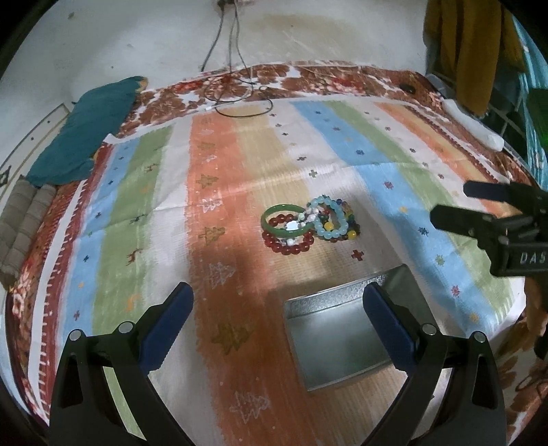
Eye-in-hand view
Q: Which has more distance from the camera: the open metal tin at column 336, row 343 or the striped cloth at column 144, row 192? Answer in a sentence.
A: I'd go with the striped cloth.
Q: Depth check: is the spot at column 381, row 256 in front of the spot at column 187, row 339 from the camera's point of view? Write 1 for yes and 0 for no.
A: 0
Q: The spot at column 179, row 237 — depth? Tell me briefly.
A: About 29.7 cm from the camera.
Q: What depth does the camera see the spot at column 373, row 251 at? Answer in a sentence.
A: The spot at column 373, row 251 sits about 28.1 cm away.
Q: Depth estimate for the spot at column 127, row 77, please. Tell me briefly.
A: Depth: 61.3 cm.
